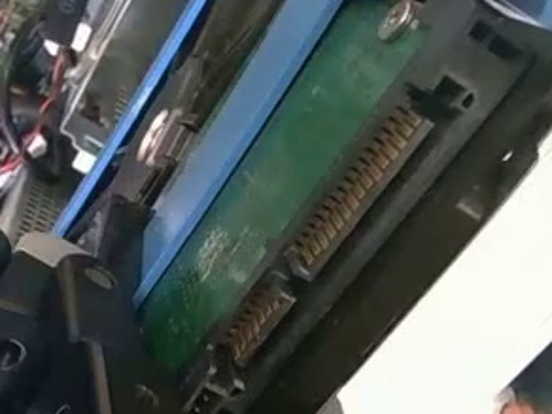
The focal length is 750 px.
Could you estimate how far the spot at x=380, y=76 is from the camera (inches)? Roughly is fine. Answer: 4
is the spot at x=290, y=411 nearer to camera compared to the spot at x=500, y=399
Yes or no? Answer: yes
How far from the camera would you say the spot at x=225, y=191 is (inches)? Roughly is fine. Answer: 5
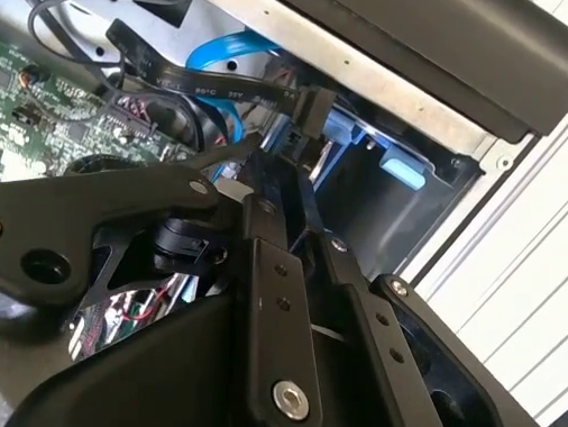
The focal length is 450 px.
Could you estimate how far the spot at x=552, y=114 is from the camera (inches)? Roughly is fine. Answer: 5
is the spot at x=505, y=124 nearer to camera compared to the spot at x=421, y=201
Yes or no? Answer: yes
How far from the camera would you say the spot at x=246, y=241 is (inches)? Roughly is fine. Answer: 4
